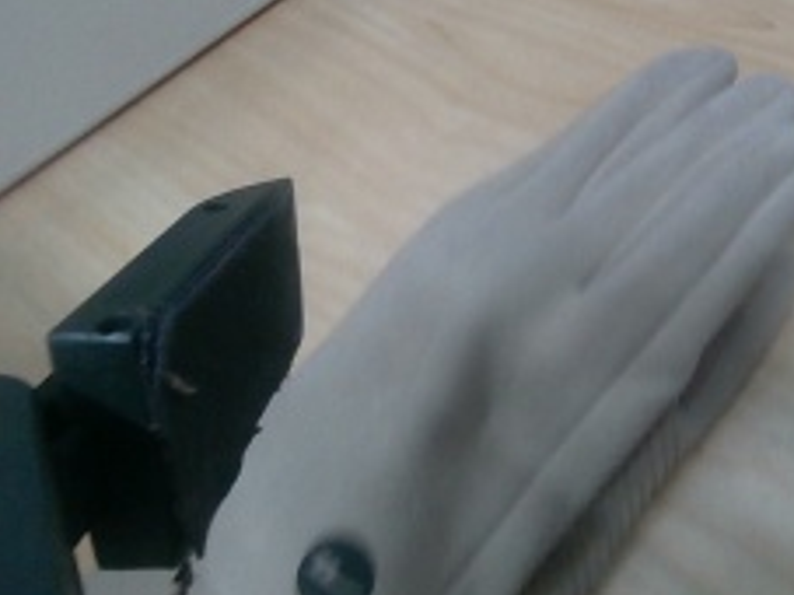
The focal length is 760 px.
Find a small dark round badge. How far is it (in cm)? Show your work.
Location: (337, 568)
Endpoints: (299, 575), (372, 575)
Size in the image = 372 - 299 = 73 px
Actual size: about 1.4 cm
Distance = focal length * actual size / size in the image = 760 * 1.4 / 73 = 14.6 cm
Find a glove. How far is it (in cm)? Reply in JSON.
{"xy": [491, 414], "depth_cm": 17.0}
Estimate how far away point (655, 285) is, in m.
0.18
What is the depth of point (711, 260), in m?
0.18
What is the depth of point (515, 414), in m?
0.17
